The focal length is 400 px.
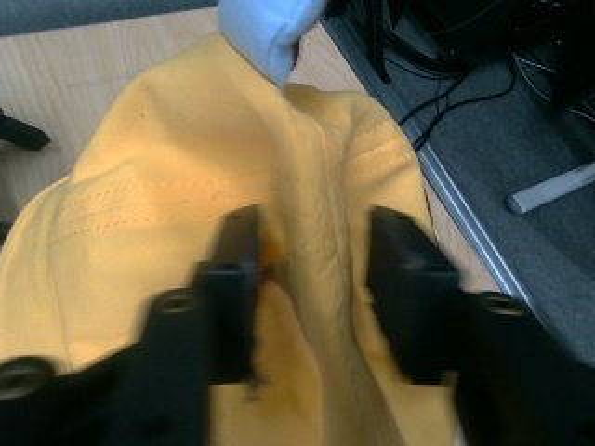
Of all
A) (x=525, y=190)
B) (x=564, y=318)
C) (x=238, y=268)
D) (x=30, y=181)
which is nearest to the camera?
(x=238, y=268)

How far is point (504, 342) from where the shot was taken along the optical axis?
63 mm

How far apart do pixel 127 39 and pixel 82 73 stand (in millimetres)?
70

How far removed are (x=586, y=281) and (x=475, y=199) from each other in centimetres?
44.2

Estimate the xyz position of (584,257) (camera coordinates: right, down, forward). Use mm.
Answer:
(953, 115, 1392)

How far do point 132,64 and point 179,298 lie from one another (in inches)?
17.51

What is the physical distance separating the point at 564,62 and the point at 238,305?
1.803 meters

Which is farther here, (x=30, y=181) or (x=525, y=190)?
(x=525, y=190)

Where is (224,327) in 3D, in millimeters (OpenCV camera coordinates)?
(-14, 20, 78)

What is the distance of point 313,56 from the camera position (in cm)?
51.5

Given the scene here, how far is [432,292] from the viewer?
77 millimetres

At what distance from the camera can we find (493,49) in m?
1.624

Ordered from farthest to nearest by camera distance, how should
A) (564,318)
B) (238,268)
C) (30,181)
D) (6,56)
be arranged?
(564,318) → (6,56) → (30,181) → (238,268)

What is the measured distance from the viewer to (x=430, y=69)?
5.135ft

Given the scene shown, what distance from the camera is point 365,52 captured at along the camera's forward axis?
1.475 metres

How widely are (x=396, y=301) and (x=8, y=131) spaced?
0.381 meters

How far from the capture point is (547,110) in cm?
166.3

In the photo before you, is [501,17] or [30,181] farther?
[501,17]

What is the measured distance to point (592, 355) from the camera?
123.8cm

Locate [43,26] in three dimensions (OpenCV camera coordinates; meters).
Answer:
(-0.767, -0.593, 1.166)

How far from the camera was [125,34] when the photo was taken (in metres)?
0.453
